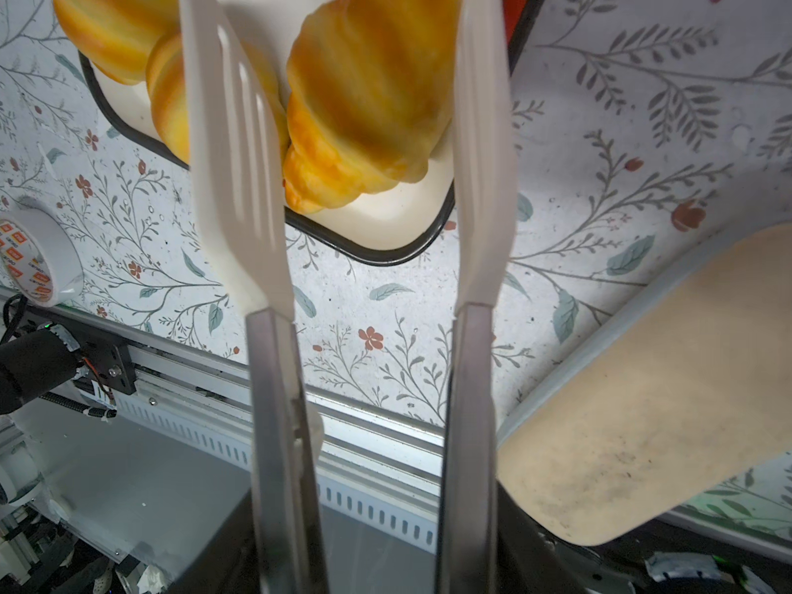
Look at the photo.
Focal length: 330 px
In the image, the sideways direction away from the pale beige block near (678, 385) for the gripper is left.
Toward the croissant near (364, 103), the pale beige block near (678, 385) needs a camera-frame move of 130 mm to the left, 106 mm up and 4 mm back.
